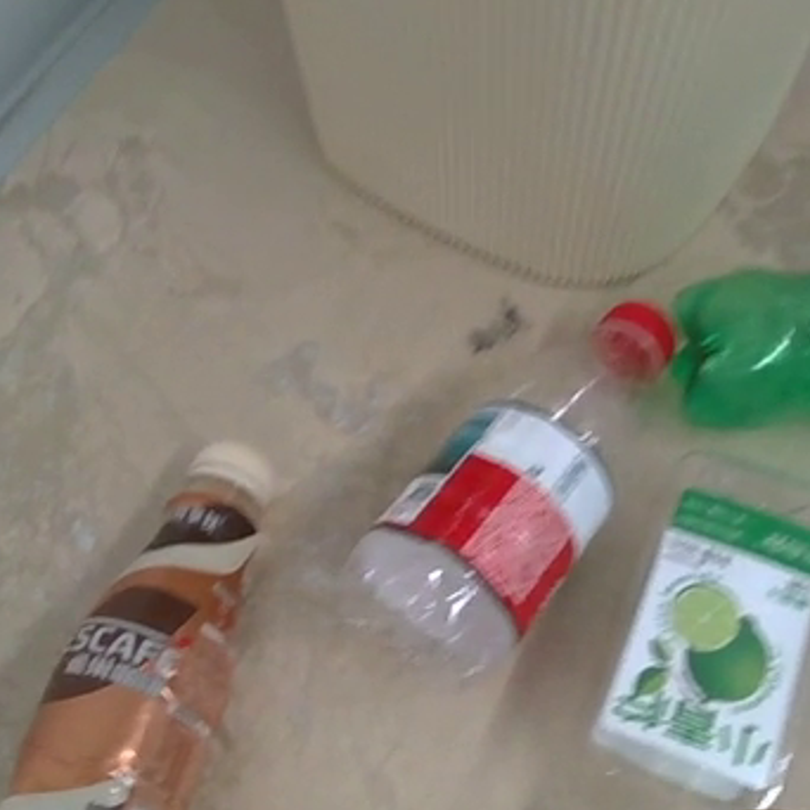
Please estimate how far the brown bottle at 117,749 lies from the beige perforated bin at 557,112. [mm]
260 mm
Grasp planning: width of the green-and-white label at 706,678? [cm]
5.3 cm
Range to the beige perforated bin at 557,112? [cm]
32.6 cm
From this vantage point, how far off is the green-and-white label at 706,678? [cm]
29.2 cm
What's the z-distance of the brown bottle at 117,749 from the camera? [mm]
270 mm
